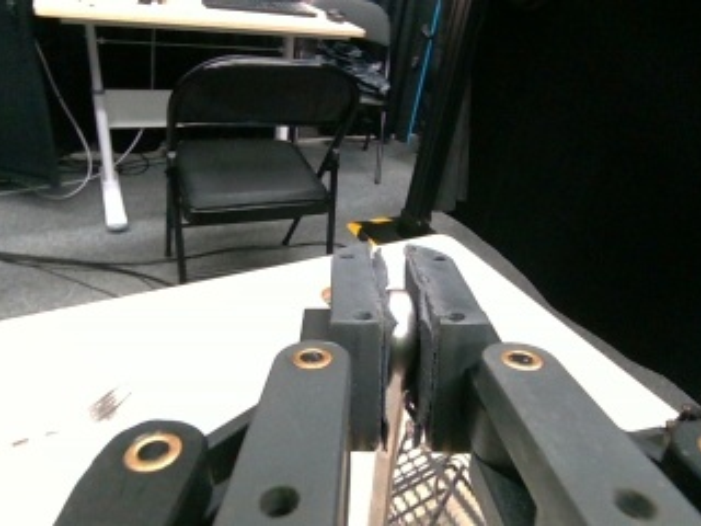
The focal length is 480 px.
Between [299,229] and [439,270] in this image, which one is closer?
[439,270]

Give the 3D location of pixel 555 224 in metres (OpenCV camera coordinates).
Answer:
(0.631, -0.118, 1.461)

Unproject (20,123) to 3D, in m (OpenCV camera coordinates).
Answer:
(-1.151, -0.486, 1.649)

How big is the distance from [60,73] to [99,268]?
926mm

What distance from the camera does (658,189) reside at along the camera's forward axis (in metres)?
1.164

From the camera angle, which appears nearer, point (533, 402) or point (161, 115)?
point (533, 402)

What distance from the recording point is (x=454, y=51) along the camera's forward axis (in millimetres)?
1533

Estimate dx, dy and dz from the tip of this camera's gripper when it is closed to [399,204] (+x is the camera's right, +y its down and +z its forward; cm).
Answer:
(22.3, -28.1, 213.4)

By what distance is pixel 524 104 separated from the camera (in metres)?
1.467

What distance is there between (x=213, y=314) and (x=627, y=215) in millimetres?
1152

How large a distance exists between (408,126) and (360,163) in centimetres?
34.6

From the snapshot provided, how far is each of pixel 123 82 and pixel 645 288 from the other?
2.009 metres

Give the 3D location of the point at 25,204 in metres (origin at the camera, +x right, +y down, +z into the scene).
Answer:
(-1.258, -0.224, 1.827)

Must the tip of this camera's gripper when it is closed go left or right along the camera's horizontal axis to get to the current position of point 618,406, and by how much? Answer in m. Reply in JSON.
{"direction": "right", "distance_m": 0.280}

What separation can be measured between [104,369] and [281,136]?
1899 millimetres

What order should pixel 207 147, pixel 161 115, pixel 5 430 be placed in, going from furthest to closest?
pixel 161 115 > pixel 207 147 > pixel 5 430

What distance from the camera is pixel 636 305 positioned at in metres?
1.273

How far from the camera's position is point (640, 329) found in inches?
50.34

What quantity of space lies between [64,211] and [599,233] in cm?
187.4

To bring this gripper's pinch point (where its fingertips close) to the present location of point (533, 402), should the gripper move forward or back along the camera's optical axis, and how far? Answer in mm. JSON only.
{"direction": "back", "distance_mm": 51}

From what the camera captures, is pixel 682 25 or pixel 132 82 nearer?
pixel 682 25

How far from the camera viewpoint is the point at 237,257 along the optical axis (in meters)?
1.737

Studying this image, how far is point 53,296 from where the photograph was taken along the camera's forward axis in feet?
4.748

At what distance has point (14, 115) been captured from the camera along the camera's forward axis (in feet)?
5.368

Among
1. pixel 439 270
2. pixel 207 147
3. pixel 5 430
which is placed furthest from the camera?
pixel 207 147

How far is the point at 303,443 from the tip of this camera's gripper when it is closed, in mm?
62

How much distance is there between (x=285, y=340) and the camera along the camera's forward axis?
0.517 metres
